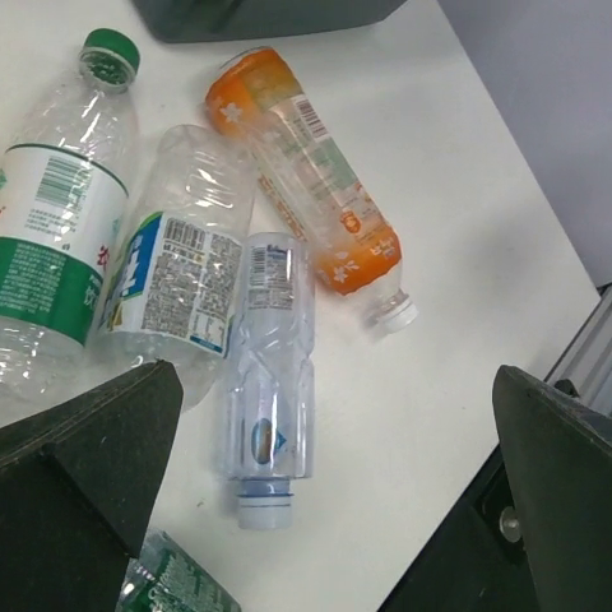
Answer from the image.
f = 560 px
(1) To line up with the bottle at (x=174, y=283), should the gripper head left or head right?
Solution: left
(2) Direction check: does moving the bottle to the green label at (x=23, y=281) mean going left or right in the image?
Solution: left
